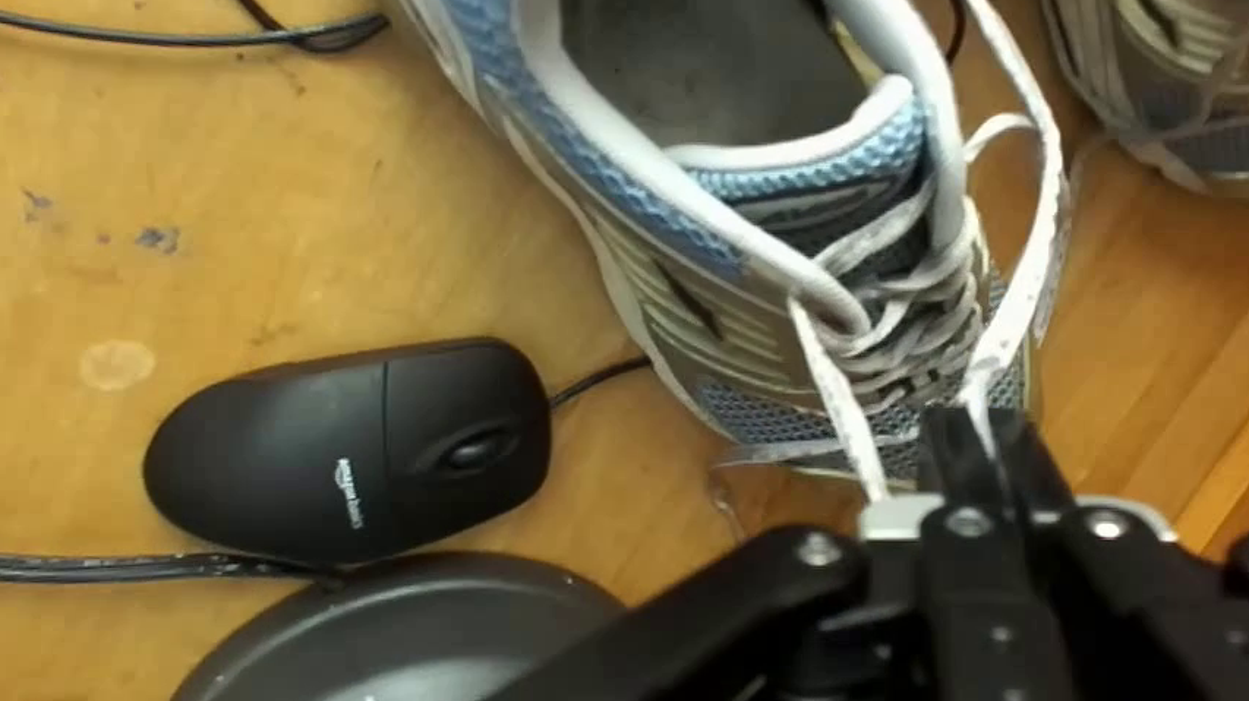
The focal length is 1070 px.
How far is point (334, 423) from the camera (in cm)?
28.3
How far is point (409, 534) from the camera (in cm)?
30.2
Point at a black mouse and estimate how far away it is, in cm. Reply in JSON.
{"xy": [350, 450], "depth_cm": 28.4}
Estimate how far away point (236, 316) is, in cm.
28.6
